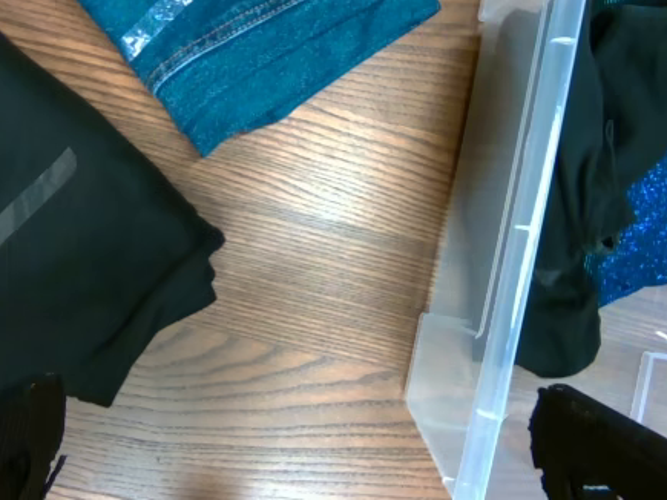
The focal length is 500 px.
Input: What two moves in the plane perpendicular to the gripper's axis would put the TCP in line with the blue jeans at pixel column 241, row 25? [inches] A rough figure will do.
Output: 1 inch left, then 2 inches up
Input: Tell me how much farther the gripper must advance to line up with the blue jeans at pixel column 241, row 25. [inches] A rough figure will do.
Output: 9 inches
